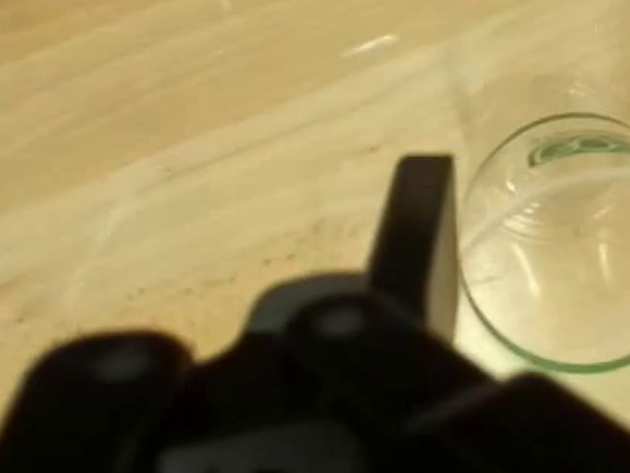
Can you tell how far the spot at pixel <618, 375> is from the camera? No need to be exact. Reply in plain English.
The camera sees the spot at pixel <618, 375> at a depth of 16 inches.
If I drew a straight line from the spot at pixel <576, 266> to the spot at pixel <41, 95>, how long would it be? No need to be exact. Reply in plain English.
As the crow flies, the spot at pixel <576, 266> to the spot at pixel <41, 95> is 7 inches.
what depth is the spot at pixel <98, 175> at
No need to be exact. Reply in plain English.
Along the camera's viewing axis, the spot at pixel <98, 175> is 16 inches out.
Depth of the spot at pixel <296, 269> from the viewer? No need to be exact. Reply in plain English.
The scene depth at the spot at pixel <296, 269> is 16 inches.
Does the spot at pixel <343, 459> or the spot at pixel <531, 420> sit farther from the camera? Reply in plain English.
Of the spot at pixel <343, 459> and the spot at pixel <531, 420>, the one with the larger depth is the spot at pixel <343, 459>.
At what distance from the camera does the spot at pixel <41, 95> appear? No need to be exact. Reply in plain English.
The spot at pixel <41, 95> sits 15 inches from the camera.
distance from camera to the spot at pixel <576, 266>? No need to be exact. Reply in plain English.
The distance from the camera to the spot at pixel <576, 266> comes out to 15 inches.
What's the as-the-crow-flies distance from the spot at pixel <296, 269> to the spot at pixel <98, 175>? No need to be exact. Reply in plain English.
The real-world distance between the spot at pixel <296, 269> and the spot at pixel <98, 175> is approximately 3 inches.
